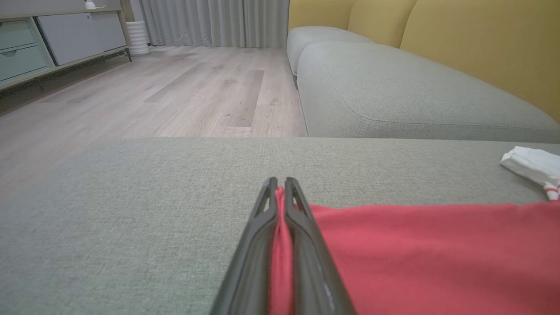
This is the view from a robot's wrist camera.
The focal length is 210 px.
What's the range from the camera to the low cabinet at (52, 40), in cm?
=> about 137.1 centimetres
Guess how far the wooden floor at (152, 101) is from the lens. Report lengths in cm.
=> about 135.3 centimetres
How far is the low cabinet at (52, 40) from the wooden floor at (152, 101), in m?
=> about 0.892 metres
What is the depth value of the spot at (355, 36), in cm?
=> about 144.8 centimetres
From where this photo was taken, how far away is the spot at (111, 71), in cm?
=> about 193.3 centimetres
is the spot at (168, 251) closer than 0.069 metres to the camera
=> no
